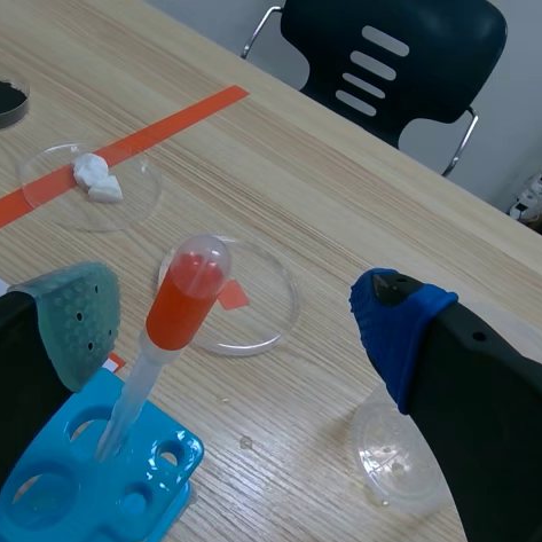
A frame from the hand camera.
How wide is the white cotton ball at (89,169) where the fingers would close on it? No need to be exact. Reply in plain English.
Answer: To fit around the white cotton ball at (89,169), the fingers should spread 2 cm.
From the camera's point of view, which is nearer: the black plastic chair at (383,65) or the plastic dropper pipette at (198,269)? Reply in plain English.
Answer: Between the black plastic chair at (383,65) and the plastic dropper pipette at (198,269), the one closer to the camera is the plastic dropper pipette.
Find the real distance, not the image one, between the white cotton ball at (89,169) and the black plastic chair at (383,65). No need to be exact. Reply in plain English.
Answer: A straight line from the white cotton ball at (89,169) to the black plastic chair at (383,65) would be 85 cm long.
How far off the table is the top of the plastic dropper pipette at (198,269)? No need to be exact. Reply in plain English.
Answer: The top of the plastic dropper pipette at (198,269) is 16 cm above the table.
